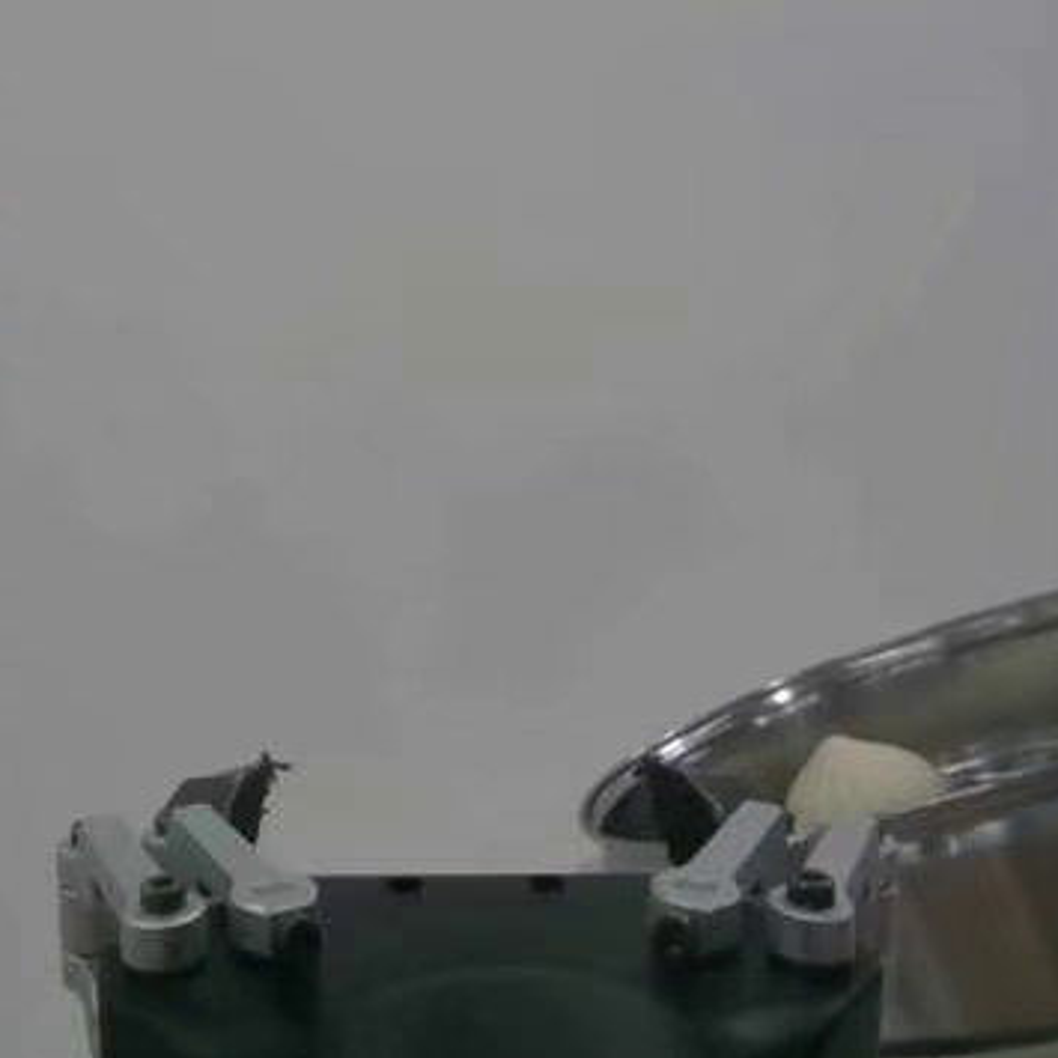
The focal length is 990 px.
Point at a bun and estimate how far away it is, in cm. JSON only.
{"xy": [856, 785], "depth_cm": 45.4}
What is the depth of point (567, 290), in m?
0.783
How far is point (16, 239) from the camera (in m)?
0.723
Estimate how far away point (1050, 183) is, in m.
0.874
